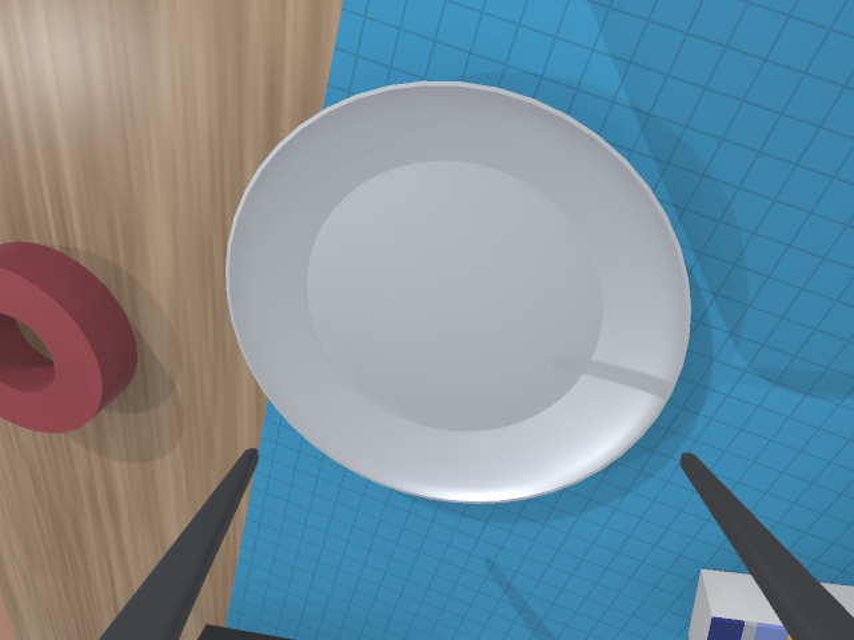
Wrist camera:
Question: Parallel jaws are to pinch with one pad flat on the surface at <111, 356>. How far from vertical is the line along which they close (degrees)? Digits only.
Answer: 90

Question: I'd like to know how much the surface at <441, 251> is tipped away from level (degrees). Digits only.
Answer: 0

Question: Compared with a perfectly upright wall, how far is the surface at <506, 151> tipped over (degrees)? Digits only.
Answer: 66

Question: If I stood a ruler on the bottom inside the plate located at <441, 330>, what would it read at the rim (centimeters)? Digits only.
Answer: 1.1

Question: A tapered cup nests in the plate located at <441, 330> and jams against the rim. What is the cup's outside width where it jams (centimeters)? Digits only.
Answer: 12.9

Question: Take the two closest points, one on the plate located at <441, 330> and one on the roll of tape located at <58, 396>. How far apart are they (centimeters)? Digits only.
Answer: 5.1

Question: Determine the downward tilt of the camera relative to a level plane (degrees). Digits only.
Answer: 60

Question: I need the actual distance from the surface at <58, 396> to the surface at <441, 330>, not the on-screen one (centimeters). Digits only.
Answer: 13.8

